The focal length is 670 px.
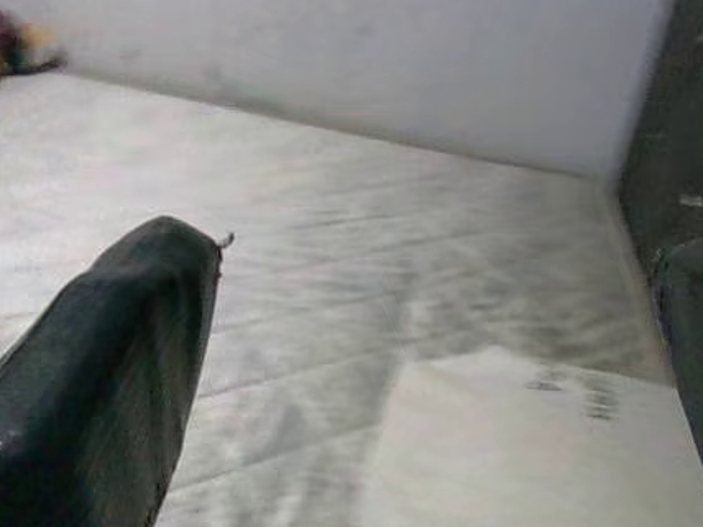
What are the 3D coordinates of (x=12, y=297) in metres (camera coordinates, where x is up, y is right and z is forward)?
(-0.038, -0.384, 0.783)

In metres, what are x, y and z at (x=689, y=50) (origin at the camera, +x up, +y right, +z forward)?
(0.311, 0.493, 0.943)

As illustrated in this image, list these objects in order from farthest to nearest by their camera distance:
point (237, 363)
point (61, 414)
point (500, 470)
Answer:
1. point (237, 363)
2. point (500, 470)
3. point (61, 414)

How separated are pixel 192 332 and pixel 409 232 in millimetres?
934

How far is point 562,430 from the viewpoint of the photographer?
489mm

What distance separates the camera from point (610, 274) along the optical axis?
966 mm

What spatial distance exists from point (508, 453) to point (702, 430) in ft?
1.331

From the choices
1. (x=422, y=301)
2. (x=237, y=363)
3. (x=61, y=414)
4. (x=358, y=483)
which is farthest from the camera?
(x=422, y=301)

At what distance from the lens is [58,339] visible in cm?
6.6

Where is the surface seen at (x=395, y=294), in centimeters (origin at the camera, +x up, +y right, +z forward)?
(-4.0, 5.7, 87.1)

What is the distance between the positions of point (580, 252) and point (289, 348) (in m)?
0.504

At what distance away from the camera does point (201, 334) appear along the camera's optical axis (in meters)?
0.094

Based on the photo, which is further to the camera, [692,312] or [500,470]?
[500,470]

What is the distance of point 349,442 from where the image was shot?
655 millimetres

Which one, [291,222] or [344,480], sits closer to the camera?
[344,480]

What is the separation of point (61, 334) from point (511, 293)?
0.871 m

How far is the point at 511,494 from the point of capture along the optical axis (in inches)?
17.29

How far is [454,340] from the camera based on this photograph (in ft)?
2.638

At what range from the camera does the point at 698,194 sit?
802 mm

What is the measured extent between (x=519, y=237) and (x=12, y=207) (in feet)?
2.413

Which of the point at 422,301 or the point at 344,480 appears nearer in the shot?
the point at 344,480

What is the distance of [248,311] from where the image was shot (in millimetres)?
811

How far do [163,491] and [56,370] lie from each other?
3.0cm
